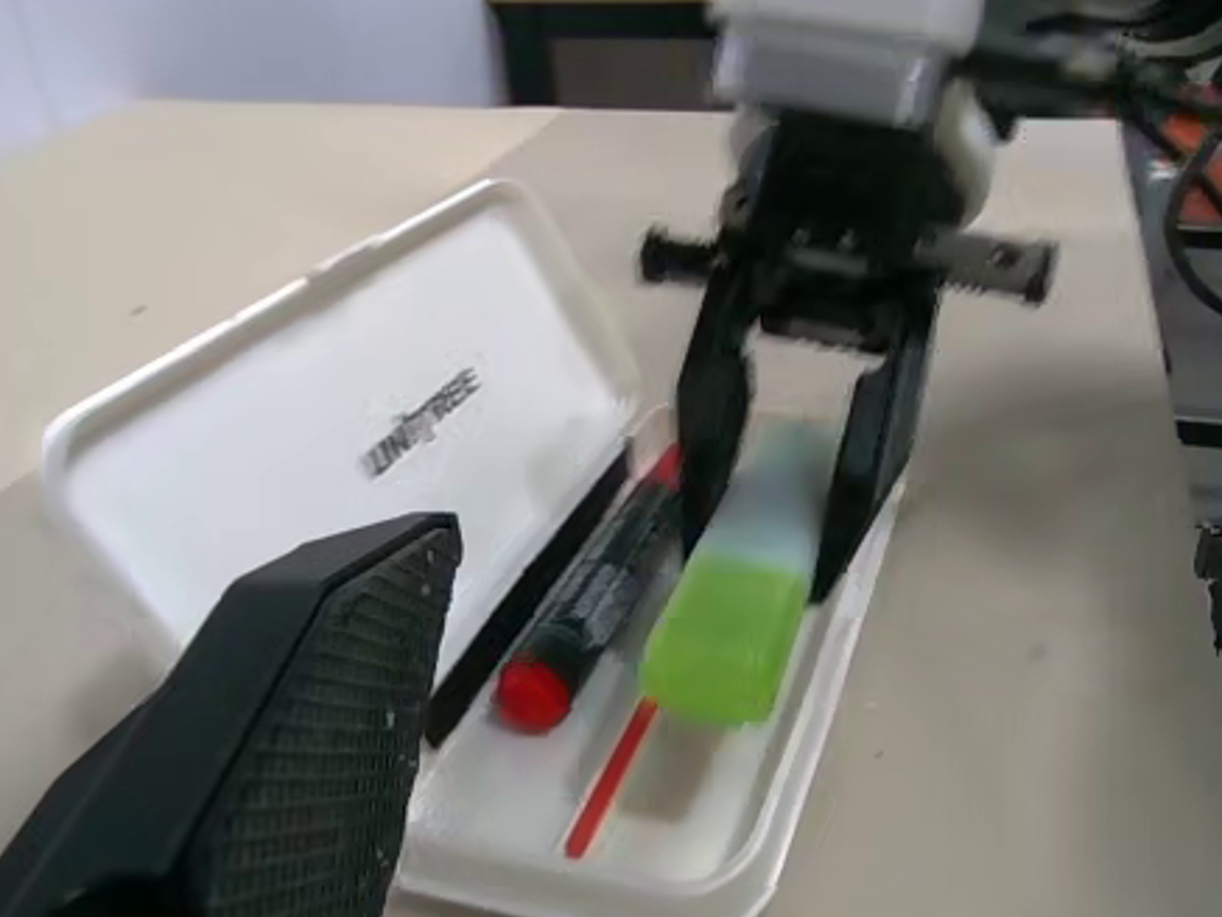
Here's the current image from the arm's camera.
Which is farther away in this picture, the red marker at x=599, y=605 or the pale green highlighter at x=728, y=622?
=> The red marker lies farther out.
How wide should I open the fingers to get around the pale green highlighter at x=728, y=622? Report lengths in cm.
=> Around 2.7 centimeters across.
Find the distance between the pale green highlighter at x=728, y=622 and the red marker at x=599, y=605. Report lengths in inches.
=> Close to 2.1 inches.
